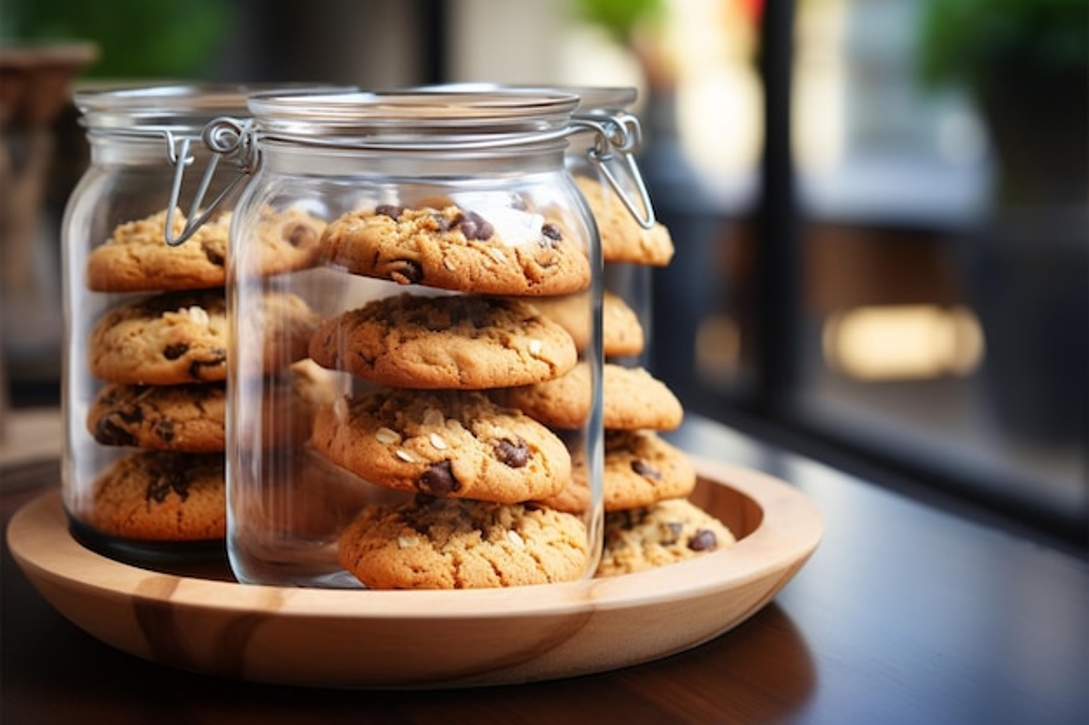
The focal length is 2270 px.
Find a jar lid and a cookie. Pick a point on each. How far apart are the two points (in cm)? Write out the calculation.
Jar lid: pixel (413, 117), depth ≈ 67.7 cm
Cookie: pixel (446, 343), depth ≈ 68.0 cm
Offset across the image ≈ 6.8 cm
Depth offset = 68.0 − 67.7 = 0.3 cm
Total distance = √(offset across the image² + depth offset²) = √(6.8² + 0.3²) = 6.8 cm
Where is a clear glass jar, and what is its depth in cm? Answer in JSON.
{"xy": [416, 348], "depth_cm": 67.7}
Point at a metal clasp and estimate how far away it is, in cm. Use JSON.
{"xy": [221, 146], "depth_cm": 72.1}
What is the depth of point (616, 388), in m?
0.763
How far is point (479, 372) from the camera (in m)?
0.676
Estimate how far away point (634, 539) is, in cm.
75.8
